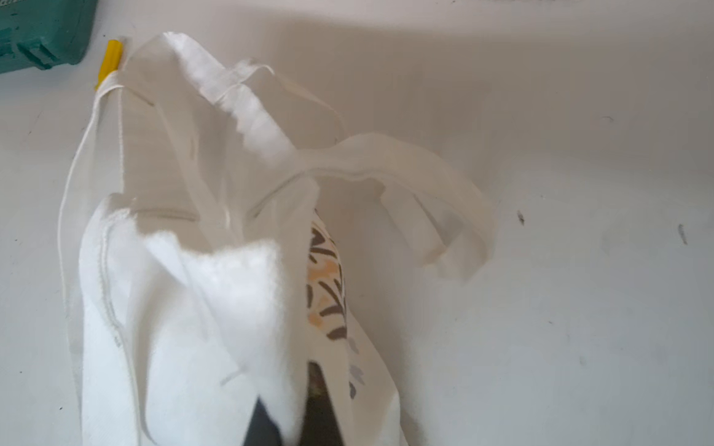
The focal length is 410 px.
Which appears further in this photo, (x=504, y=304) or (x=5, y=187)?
(x=5, y=187)

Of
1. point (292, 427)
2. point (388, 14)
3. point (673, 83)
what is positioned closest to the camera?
point (292, 427)

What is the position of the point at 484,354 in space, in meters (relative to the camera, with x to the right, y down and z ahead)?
(0.085, 0.082, 0.328)

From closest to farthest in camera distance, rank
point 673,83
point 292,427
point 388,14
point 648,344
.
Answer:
point 292,427
point 648,344
point 673,83
point 388,14

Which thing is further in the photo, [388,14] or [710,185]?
[388,14]

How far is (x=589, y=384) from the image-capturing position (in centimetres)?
31.7

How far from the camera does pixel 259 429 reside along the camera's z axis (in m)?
0.078

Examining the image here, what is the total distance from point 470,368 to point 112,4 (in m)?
0.567

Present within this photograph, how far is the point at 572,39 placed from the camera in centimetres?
37.7

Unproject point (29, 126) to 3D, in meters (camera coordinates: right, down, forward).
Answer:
(-0.413, -0.111, 0.447)

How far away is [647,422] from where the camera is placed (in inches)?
12.18

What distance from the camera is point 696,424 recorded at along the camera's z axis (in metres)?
0.306

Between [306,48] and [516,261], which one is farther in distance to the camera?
[306,48]

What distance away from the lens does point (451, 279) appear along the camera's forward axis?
13.48 inches

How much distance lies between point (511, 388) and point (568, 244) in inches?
4.10

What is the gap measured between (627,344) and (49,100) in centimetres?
61.7

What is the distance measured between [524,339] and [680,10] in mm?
285

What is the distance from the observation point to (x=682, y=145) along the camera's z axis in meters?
0.345

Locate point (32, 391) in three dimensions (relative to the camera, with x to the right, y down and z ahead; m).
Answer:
(-0.306, 0.148, 0.365)

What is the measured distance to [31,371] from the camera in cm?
37.0

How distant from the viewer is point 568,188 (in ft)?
1.140

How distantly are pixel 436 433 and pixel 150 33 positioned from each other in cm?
48.7

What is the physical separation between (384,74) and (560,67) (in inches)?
5.71
